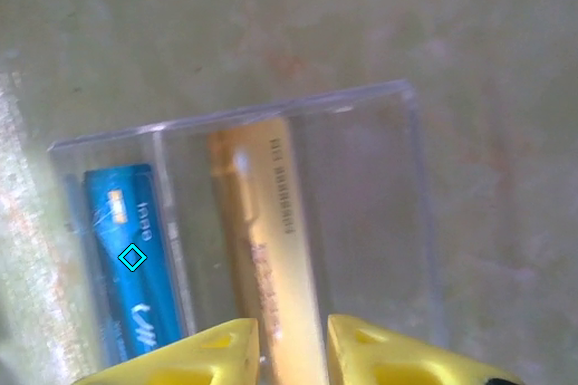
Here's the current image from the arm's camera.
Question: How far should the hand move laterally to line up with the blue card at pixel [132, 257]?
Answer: 5.1 cm to the left

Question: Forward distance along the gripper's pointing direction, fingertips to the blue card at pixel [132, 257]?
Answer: approximately 4.4 cm

